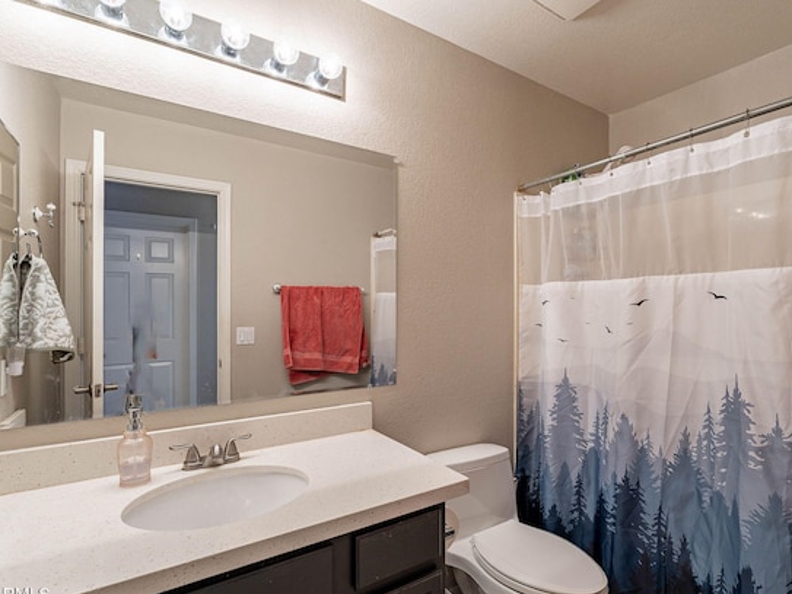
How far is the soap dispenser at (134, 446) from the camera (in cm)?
110.2
